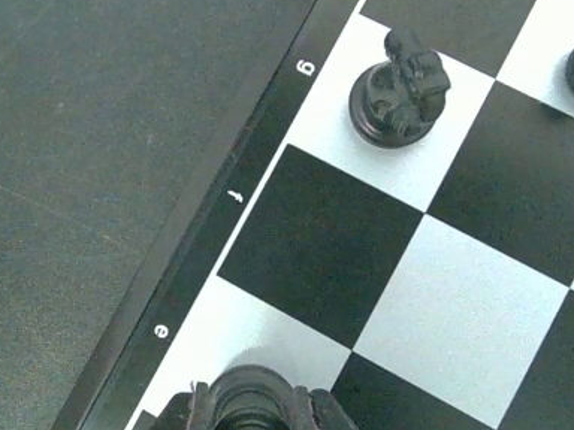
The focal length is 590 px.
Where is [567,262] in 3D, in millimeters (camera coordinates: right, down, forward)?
(55, 9, 121)

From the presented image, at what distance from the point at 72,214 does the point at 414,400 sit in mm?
88

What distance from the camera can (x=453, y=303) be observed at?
0.394ft

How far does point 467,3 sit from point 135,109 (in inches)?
3.09

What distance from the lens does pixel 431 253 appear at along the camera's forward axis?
12.1 cm

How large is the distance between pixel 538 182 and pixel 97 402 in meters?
0.10

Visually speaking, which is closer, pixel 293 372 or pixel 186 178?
pixel 293 372

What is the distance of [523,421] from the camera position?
11.8 centimetres

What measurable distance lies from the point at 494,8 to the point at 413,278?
5.9 cm

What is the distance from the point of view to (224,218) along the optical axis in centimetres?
12.2

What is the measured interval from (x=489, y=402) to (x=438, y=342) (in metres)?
0.01

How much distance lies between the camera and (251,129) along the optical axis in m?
0.12

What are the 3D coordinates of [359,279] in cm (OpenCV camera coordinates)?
(1.4, 1.3, 12.1)

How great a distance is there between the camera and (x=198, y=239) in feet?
0.40

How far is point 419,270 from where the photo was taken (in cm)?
12.1

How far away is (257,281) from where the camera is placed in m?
0.12

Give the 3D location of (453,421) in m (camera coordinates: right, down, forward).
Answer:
(0.033, 0.041, 0.118)

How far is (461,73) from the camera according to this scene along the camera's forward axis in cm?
12.5

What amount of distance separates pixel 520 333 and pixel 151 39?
0.350 feet
